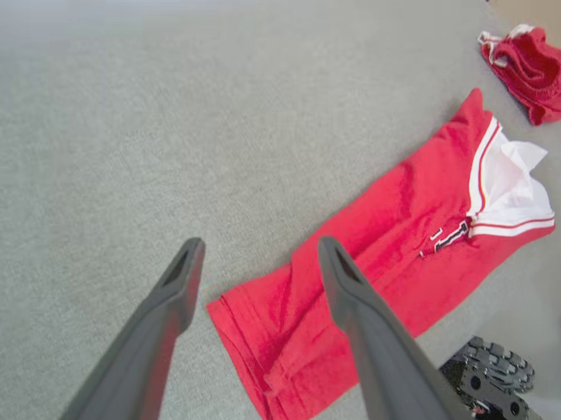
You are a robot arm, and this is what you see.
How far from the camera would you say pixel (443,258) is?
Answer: 0.290 m.
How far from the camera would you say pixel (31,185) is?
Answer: 0.204 m.
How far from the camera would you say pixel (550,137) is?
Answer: 0.407 m.
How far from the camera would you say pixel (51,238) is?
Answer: 0.197 m.
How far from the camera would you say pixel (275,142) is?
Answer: 0.268 m.
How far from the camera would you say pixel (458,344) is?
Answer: 0.289 m.
